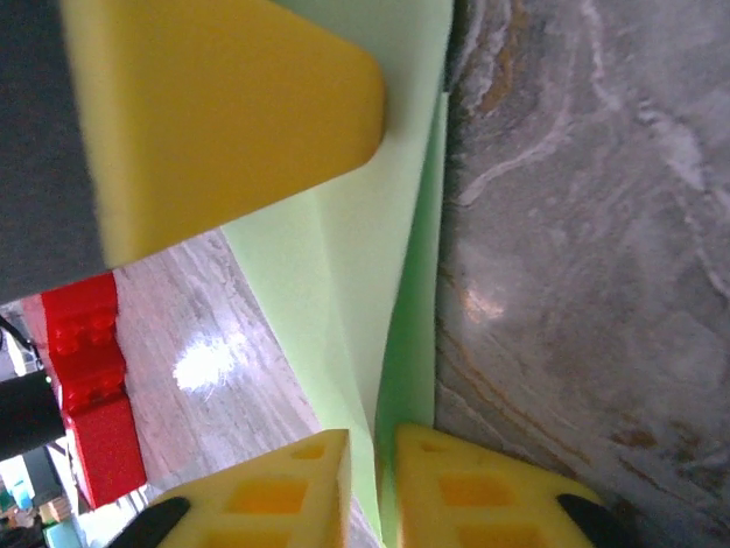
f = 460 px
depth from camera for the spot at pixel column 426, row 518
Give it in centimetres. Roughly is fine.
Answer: Around 6 cm.
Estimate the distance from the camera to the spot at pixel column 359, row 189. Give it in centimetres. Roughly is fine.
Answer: Close to 8 cm.
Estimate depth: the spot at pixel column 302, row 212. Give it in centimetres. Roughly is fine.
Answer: About 10 cm from the camera.
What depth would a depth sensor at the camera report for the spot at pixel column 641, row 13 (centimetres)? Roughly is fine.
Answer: 5 cm from the camera.
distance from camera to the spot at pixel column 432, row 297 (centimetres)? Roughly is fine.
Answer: Approximately 8 cm.
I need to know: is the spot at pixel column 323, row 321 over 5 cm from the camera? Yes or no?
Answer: Yes
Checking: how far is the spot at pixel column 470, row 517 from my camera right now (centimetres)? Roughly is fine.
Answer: Its depth is about 6 cm.
